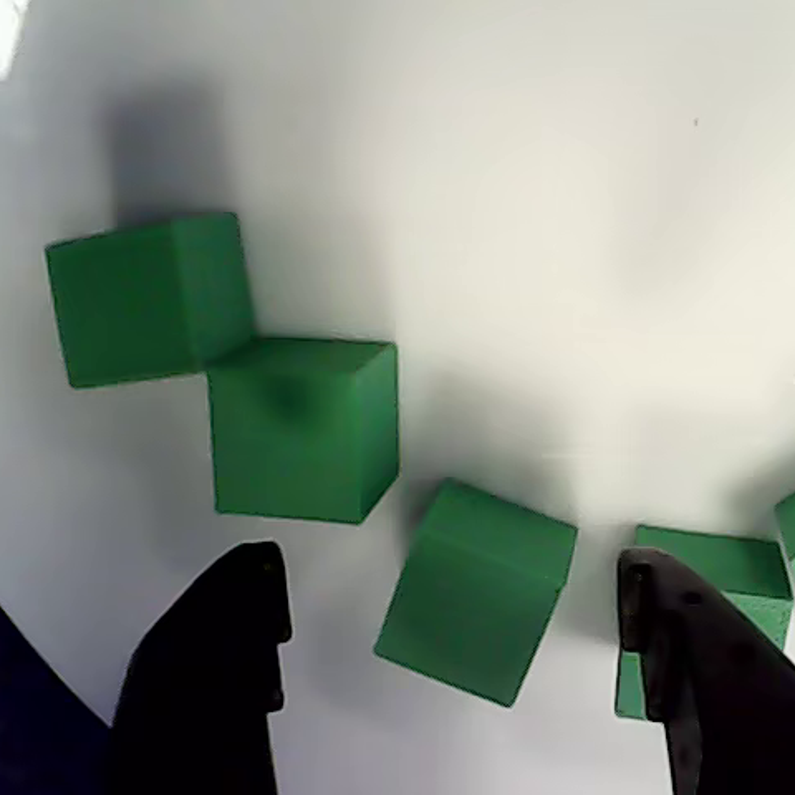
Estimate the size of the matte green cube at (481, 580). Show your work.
True size ≈ 2.8 cm
Endpoints: (443, 680), (511, 504)
Apparent size = √((511 - 443)² + (680 - 504)²) = 189 px
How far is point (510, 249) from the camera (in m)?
0.13
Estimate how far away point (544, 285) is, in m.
0.13
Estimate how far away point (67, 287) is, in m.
0.11
